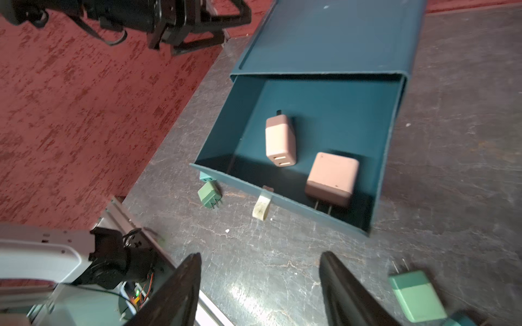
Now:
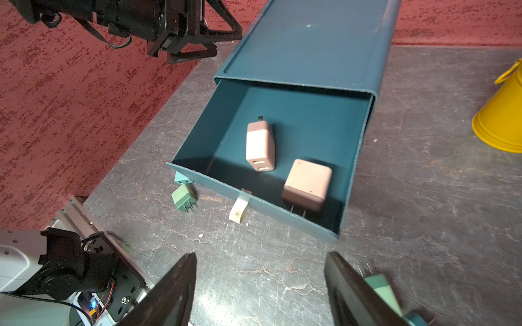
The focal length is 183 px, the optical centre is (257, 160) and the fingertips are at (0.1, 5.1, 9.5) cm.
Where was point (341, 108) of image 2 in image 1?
[367, 93]
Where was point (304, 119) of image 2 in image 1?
[326, 109]
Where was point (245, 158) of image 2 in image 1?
[265, 154]
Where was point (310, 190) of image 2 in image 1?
[336, 184]
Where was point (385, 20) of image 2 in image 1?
out of view
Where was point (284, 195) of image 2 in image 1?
[307, 190]
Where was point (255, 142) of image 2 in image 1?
[274, 137]
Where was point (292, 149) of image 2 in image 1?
[314, 142]
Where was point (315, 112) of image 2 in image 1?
[337, 101]
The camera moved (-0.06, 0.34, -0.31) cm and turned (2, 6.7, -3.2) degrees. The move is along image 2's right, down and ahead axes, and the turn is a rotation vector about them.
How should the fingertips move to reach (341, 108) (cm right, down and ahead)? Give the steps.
Same point in image 1: (367, 93)
Lens distortion: small
Corrected for the turn = (367, 93) rotated by (-2, -6.7, 3.2) degrees = (342, 109)
Shift in x = 342 - 341 = 1 px, too small to triangulate
Estimated depth ≈ 23.9 cm
Right of the camera ≈ 11.0 cm
Down from the camera ≈ -6.3 cm
From the fingertips = (right, down, depth) - fingertips = (11.0, -6.3, 23.9) - (0.1, 5.1, 9.5) = (10.9, -11.4, 14.4) cm
Between the fingers? no
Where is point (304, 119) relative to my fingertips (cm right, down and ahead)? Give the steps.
Same point in image 1: (326, 109)
Lens distortion: small
Corrected for the turn = (326, 109) rotated by (-2, -6.7, 3.2) degrees = (304, 121)
Shift in y = 121 - 119 = 2 px, too small to triangulate
Estimated depth ≈ 24.9 cm
Right of the camera ≈ 6.4 cm
Down from the camera ≈ -5.2 cm
From the fingertips = (right, down, depth) - fingertips = (6.4, -5.2, 24.9) - (0.1, 5.1, 9.5) = (6.3, -10.3, 15.4) cm
Between the fingers? no
